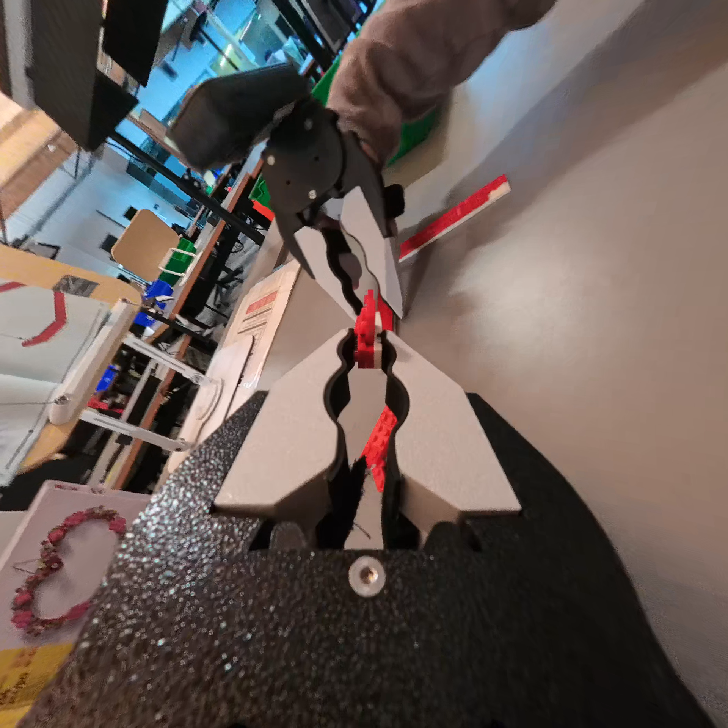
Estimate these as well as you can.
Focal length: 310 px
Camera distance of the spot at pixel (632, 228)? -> Approximately 0.162 m.
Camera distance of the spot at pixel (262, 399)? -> Approximately 0.093 m.
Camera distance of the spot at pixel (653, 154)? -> Approximately 0.172 m.
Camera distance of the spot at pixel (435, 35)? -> Approximately 0.206 m.
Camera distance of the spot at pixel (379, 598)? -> Approximately 0.047 m.
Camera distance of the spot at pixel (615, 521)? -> Approximately 0.119 m.
